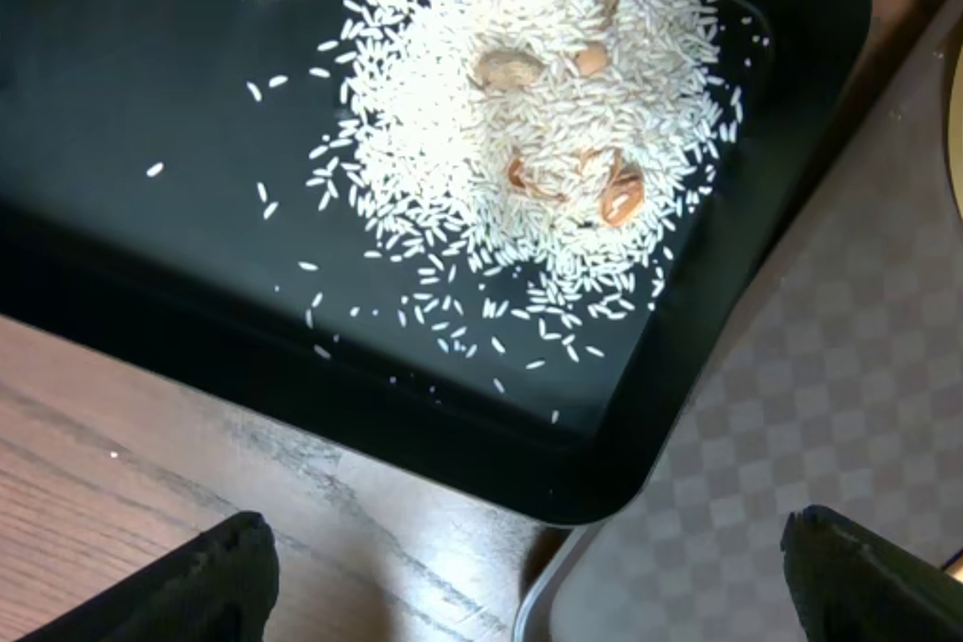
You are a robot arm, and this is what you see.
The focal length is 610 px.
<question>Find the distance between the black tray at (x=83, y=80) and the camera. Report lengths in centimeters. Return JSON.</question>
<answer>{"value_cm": 19.6}</answer>
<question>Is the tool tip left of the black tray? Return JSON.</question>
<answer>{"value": false}</answer>
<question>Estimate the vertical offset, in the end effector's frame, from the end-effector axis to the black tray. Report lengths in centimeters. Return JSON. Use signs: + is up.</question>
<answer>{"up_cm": 5.8}</answer>
